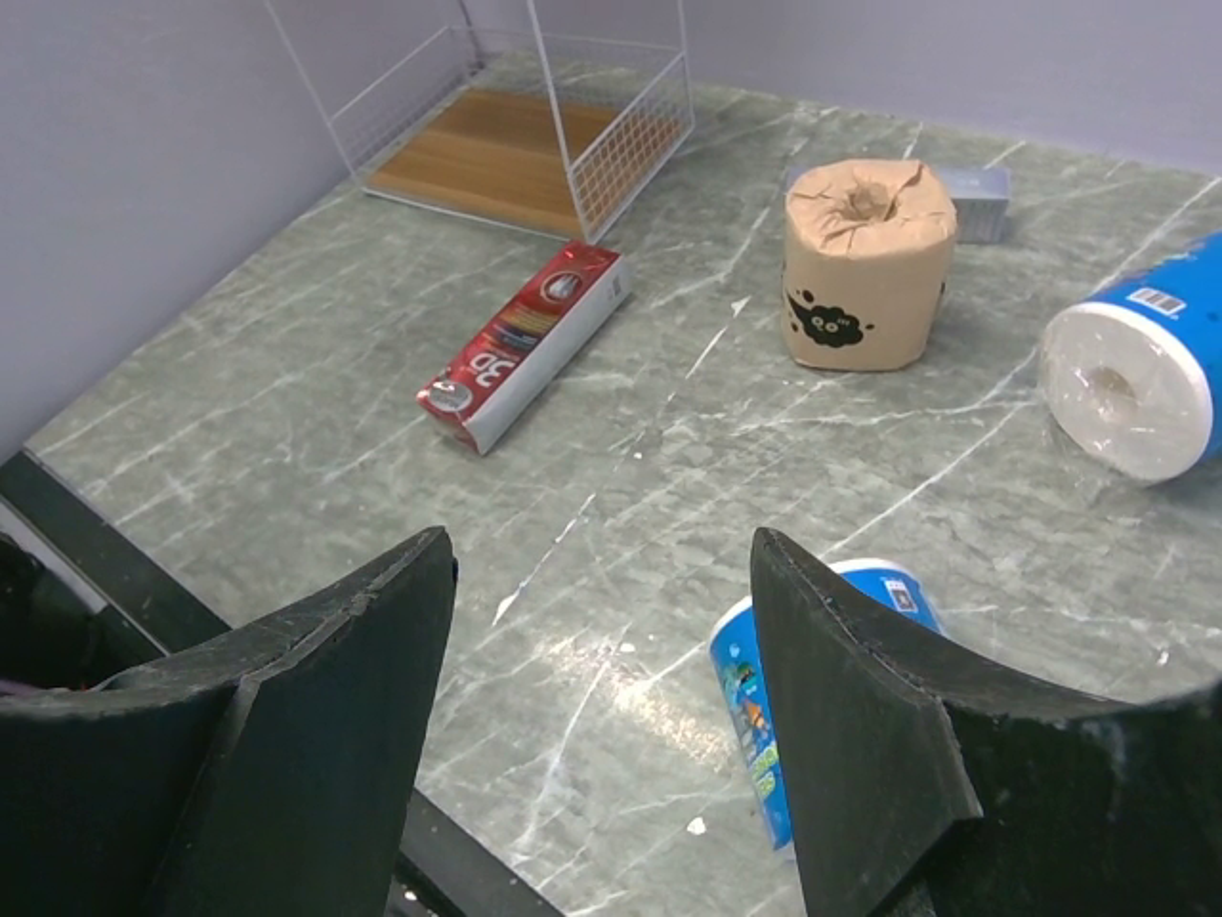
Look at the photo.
(1) Were the wrist camera rolled upside down about its lens axis, would the tan roll near (x=871, y=228) show up to the right or left of the blue-and-white paper towel roll near (x=1131, y=367)?
Solution: right
(2) In a Ken Burns effect going from the tan roll near (x=871, y=228) to the blue-and-white paper towel roll near (x=1131, y=367), does the view drift left or right?
Solution: right
